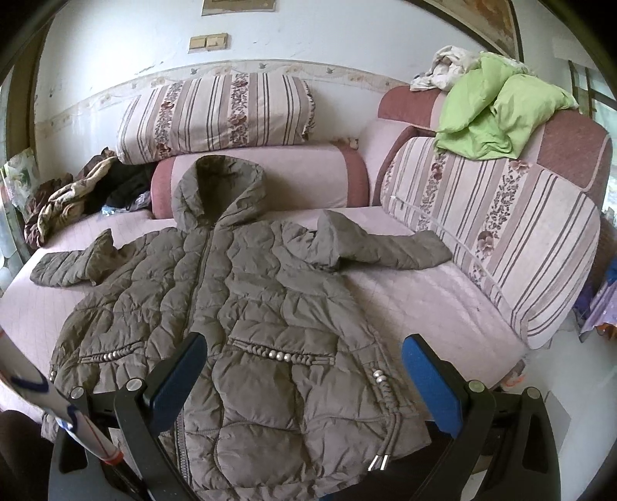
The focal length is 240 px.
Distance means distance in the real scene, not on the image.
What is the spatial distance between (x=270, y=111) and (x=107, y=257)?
0.690 meters

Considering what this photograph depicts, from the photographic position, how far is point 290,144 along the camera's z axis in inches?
32.64

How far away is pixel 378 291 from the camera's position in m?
0.471

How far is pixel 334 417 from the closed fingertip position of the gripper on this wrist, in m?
0.165

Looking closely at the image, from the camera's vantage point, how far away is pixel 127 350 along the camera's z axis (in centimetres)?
24.9

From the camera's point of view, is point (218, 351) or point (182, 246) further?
point (182, 246)

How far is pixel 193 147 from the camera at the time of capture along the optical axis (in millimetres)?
719

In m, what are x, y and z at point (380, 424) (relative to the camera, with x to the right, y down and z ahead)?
(0.083, 0.173, 0.202)

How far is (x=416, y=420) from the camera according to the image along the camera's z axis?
197mm

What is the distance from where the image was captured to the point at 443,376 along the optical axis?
7.0cm

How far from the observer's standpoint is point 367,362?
0.278 metres

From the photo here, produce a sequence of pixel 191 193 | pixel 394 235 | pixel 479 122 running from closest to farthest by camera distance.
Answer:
1. pixel 479 122
2. pixel 191 193
3. pixel 394 235

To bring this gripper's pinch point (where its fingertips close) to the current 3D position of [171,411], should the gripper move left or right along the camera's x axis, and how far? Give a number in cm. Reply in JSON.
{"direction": "left", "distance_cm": 4.9}

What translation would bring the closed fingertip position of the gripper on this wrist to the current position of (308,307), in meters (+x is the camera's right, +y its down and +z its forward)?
(0.005, 0.030, 0.231)

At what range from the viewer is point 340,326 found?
33.7 cm

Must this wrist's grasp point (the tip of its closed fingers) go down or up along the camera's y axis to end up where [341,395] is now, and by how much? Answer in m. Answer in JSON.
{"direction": "down", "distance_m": 0.115}

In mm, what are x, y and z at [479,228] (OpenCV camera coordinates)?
(430, -90, 457)

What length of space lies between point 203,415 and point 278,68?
118.5 cm

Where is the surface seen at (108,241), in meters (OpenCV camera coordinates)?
(-0.484, -0.059, 0.434)

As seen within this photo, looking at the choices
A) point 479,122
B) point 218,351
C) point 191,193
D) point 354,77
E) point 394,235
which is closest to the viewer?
point 218,351

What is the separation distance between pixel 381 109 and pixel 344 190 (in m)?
0.534

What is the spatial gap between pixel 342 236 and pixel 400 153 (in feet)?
1.824

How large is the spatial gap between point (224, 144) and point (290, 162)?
258 millimetres

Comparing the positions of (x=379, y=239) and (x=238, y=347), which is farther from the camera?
(x=379, y=239)

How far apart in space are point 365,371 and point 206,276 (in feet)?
1.110

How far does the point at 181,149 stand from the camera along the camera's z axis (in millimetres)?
713
